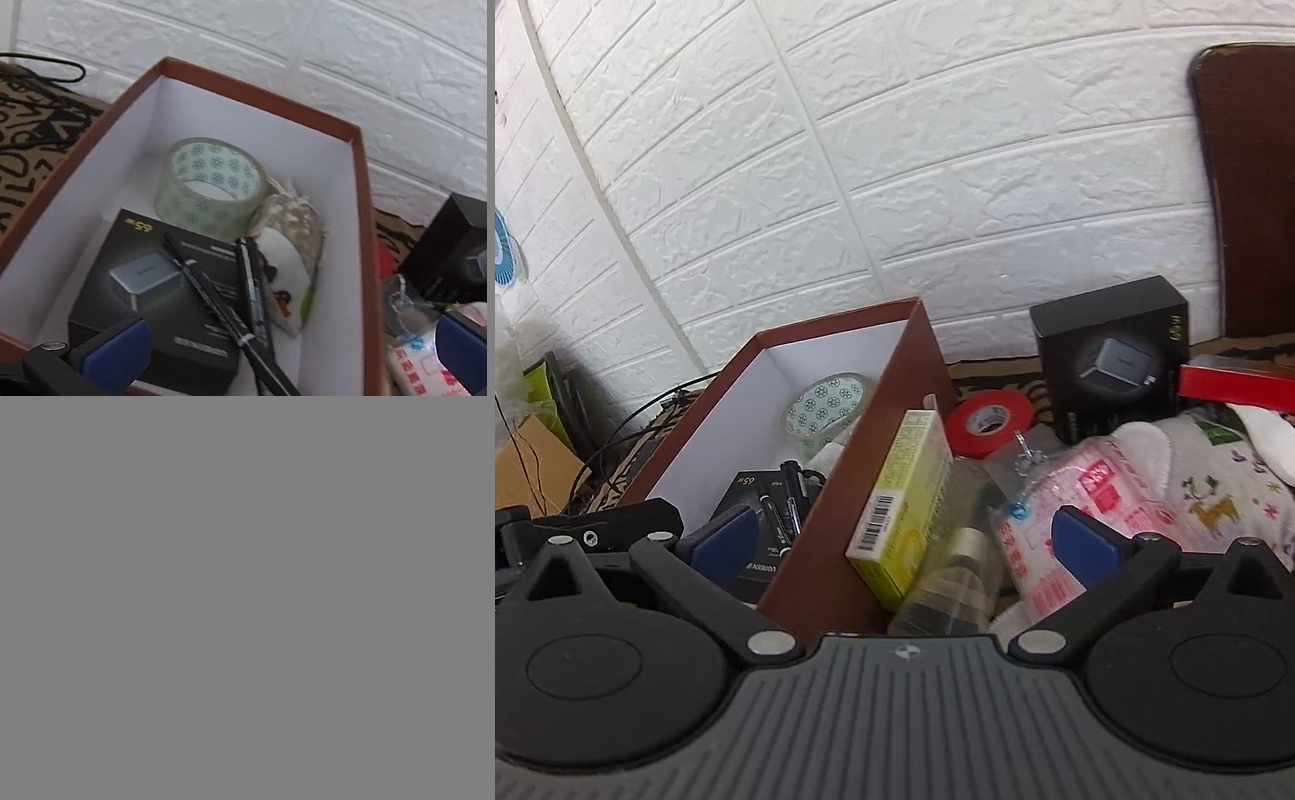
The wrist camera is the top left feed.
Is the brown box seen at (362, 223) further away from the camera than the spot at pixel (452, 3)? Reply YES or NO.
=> NO
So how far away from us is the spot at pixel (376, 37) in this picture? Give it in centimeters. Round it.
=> Looks like 41 centimeters.
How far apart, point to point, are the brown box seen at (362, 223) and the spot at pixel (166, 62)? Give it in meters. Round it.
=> Looks like 0.21 meters.
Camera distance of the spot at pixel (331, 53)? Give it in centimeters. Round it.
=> Maybe 43 centimeters.
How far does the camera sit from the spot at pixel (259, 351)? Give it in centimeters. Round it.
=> It's about 25 centimeters away.
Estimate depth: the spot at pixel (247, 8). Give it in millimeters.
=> The camera is 415 millimeters from the spot at pixel (247, 8).
